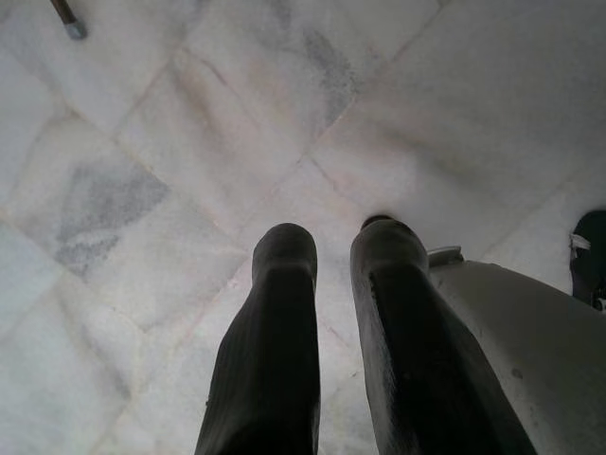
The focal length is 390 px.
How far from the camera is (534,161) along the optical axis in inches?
21.83

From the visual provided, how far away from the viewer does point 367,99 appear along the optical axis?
581 mm

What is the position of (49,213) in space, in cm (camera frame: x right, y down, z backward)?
(-43.6, -2.2, -65.3)

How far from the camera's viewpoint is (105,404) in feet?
2.257

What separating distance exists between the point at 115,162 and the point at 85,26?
213 millimetres

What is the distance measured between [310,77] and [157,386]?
1.883ft

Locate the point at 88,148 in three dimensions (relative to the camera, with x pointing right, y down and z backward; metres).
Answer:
(-0.356, -0.128, -0.628)

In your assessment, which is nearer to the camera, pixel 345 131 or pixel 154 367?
pixel 345 131

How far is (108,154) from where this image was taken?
2.051ft

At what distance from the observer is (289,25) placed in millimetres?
566

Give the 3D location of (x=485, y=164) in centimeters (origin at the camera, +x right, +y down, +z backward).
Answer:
(26.1, -9.0, -55.9)

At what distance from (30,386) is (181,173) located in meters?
0.494

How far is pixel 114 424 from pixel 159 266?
311 mm

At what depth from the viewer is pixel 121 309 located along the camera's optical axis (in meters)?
0.661

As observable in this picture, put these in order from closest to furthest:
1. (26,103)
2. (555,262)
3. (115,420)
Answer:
1. (555,262)
2. (26,103)
3. (115,420)

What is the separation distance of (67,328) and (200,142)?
411mm

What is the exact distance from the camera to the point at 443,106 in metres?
0.569

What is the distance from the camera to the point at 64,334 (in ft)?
2.236

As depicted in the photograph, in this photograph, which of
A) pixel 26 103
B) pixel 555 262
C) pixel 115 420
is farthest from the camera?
pixel 115 420

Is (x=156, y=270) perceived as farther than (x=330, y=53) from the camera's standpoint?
Yes

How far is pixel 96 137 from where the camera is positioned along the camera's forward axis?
624mm

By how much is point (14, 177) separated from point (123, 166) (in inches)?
7.89
